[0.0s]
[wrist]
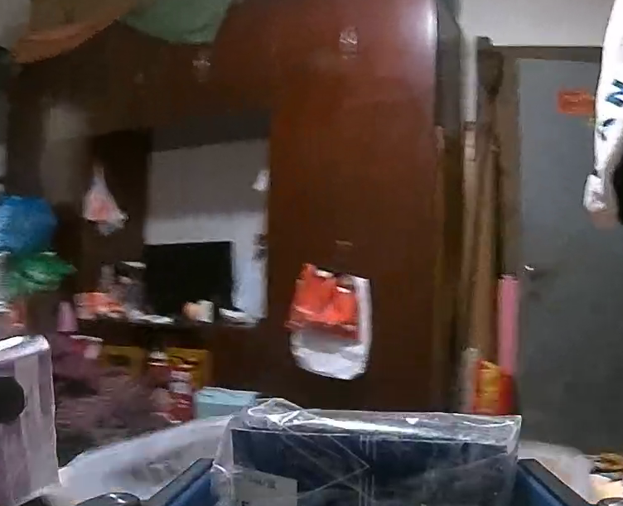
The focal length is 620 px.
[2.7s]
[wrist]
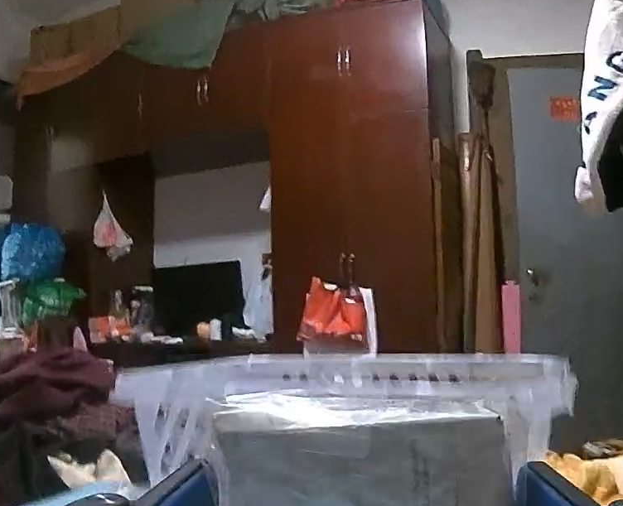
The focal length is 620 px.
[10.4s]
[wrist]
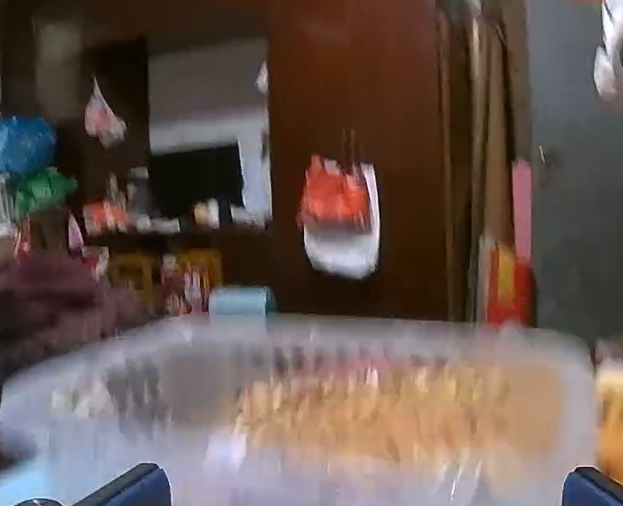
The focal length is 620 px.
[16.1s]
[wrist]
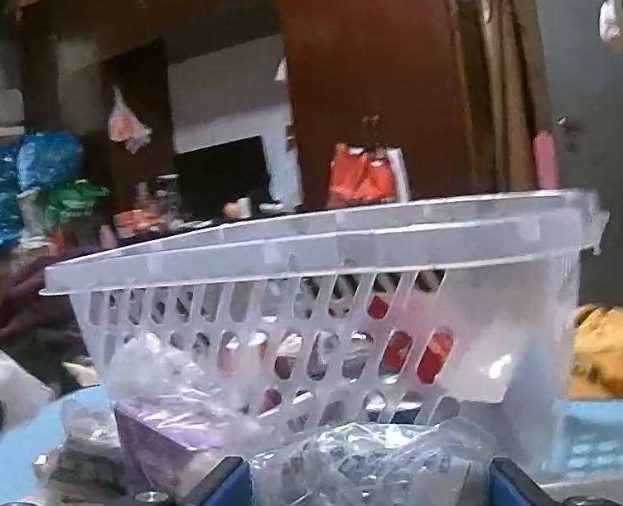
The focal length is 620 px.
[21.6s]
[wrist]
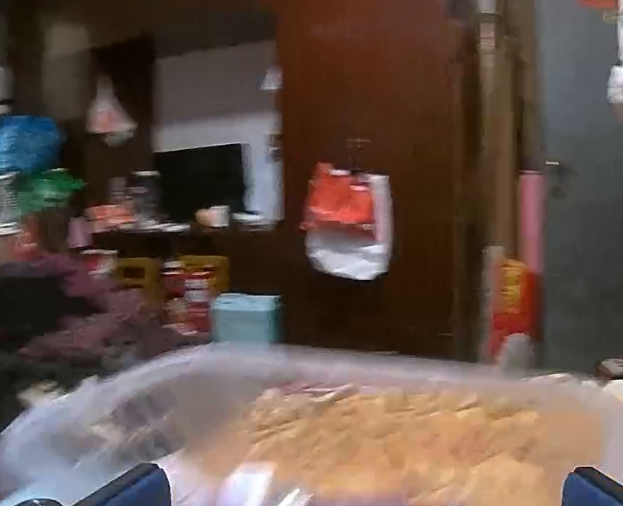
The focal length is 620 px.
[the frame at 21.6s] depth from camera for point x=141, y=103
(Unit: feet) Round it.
Looks like 11ft.

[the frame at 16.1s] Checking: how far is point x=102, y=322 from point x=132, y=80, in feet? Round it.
Roughly 11ft in a straight line.

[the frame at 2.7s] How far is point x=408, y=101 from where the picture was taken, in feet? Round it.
Estimated at 9ft.

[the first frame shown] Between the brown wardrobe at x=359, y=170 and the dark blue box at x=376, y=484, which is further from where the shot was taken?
It's the brown wardrobe.

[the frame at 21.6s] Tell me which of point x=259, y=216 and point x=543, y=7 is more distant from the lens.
point x=259, y=216

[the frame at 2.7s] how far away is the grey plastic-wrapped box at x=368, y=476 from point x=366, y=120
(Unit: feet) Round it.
Looks like 9ft.

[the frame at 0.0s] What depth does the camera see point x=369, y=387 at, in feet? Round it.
Depth: 8ft.

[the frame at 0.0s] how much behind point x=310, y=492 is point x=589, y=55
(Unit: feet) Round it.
Depth difference is 8ft.

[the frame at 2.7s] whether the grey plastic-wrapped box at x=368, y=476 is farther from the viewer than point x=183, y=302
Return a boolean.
false

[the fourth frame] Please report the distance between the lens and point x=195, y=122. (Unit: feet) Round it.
It's about 12ft away.

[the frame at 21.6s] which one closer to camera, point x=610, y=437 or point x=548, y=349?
Point x=610, y=437 is in front.

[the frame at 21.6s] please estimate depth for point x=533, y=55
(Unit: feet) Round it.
That's 8ft.

